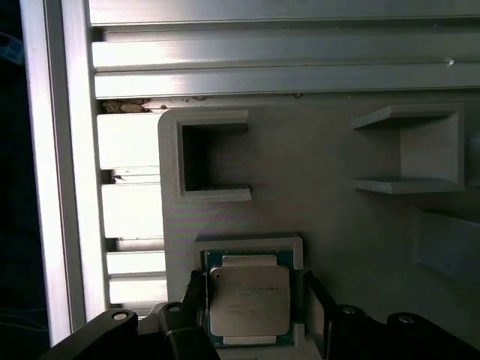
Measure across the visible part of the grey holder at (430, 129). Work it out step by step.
Actual size ≈ 3.8 cm
Opposite edges: (406, 105), (410, 193)
Apparent size = sqrt((410 - 406)^2 + (193 - 105)^2) = 88 px
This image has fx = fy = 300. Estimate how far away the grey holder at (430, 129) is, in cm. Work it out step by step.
Distance = focal length * actual size / apparent size = 300 * 3.8 / 88 = 13.0 cm
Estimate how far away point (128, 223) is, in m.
0.173
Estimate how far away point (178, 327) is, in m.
0.093
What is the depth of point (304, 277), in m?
0.145
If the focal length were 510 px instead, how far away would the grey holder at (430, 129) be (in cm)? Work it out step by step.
Distance = focal length * actual size / apparent size = 510 * 3.8 / 88 = 22.0 cm
